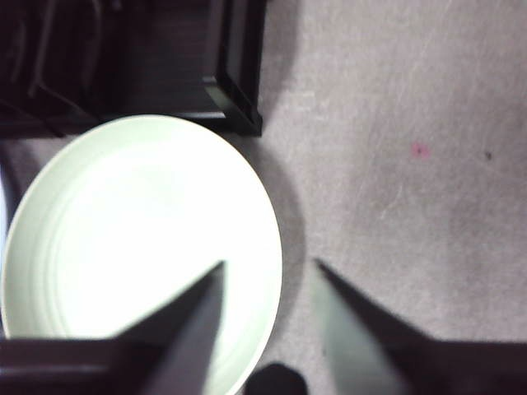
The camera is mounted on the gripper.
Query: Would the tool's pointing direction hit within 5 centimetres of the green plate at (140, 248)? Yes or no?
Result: No.
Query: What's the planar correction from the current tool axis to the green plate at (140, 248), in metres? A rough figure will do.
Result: 0.09 left, 0.06 down
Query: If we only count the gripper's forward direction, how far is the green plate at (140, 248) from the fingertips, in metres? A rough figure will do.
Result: 0.12
